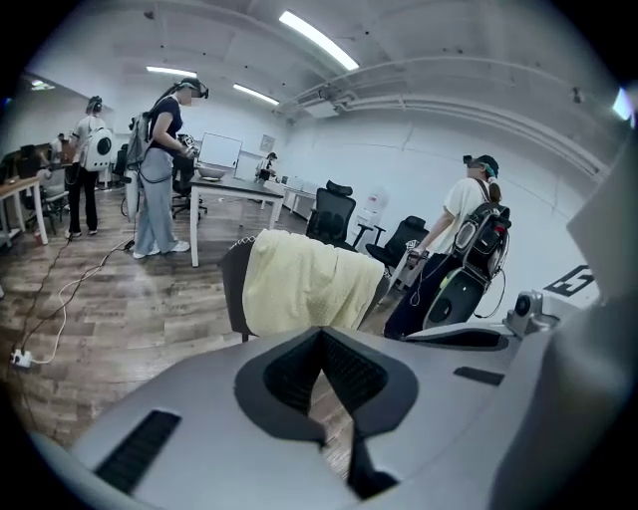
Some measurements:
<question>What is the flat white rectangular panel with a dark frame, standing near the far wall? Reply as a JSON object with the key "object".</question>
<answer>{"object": "whiteboard"}</answer>
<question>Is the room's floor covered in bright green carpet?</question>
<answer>No, the floor has a greyish-brown wood-plank look.</answer>
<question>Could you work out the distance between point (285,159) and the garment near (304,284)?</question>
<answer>5.64 m</answer>
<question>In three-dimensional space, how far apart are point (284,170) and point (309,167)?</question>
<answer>1.36 m</answer>
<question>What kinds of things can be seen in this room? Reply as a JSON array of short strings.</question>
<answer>["people", "backpacks", "tables", "chairs", "towel", "whiteboard", "ceiling lights", "cables", "gripper"]</answer>
